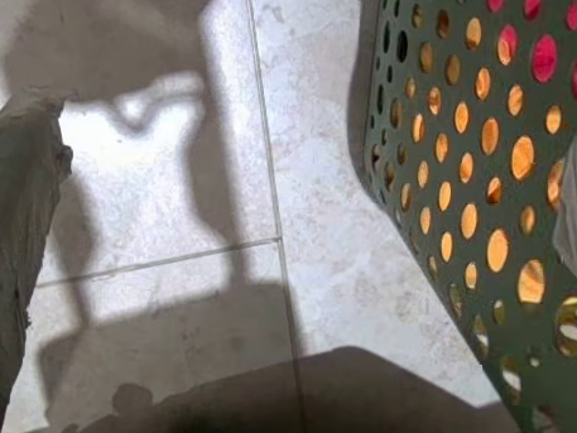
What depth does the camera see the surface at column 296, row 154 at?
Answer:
The depth is 587 millimetres.
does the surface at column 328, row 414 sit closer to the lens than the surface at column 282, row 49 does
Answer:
no
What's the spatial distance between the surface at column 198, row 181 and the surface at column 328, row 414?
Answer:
Roughly 226 millimetres in a straight line.
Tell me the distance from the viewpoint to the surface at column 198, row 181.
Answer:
It's about 572 millimetres away.
